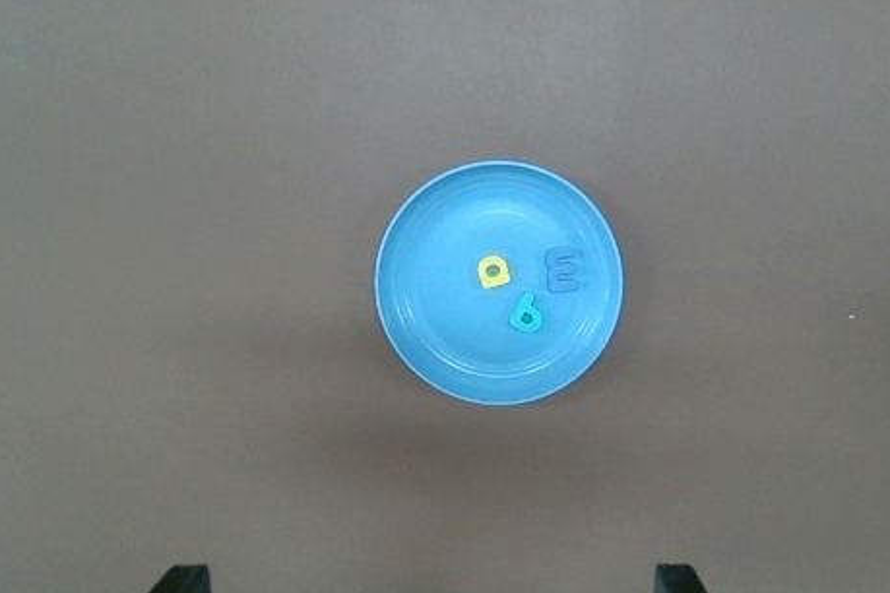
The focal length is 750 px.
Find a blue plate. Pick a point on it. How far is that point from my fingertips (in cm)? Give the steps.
Where the fingertips would meet: pixel (435, 581), depth: about 16.4 cm
Blue plate: pixel (501, 270), depth: about 61.3 cm
Ahead = object depth - fingertip depth = 61.3 - 16.4 = 44.9 cm
Right of the fingertips: about 2.5 cm
Down from the fingertips: about -8.4 cm
Straight-line distance = sqrt(ahead^2 + right^2 + down^2) = sqrt(44.9^2 + 2.5^2 + (-8.4)^2) = 45.7 cm
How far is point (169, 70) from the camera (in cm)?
59.7
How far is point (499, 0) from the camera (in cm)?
58.3
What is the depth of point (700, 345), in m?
0.63
